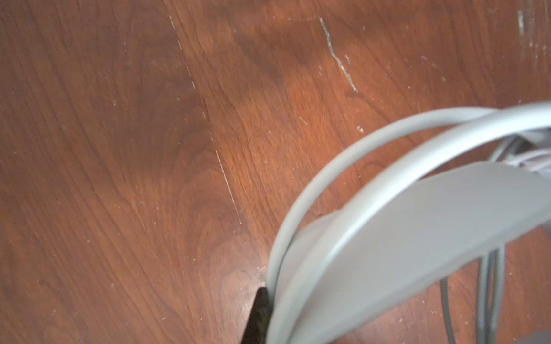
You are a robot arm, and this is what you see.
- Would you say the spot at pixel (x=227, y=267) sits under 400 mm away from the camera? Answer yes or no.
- Yes.
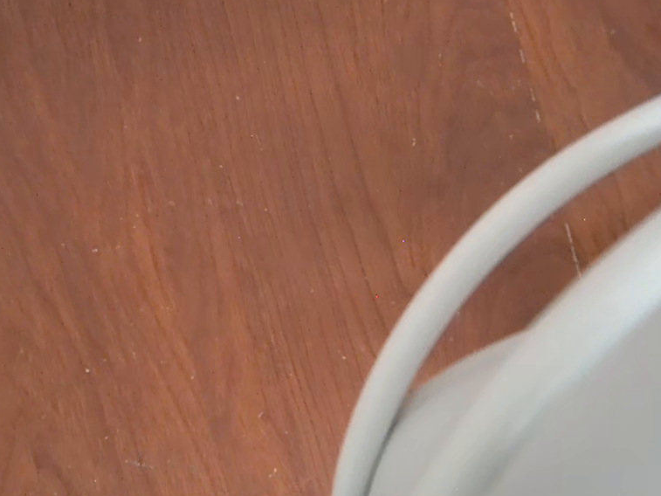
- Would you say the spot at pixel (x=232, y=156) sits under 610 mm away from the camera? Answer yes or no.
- Yes.
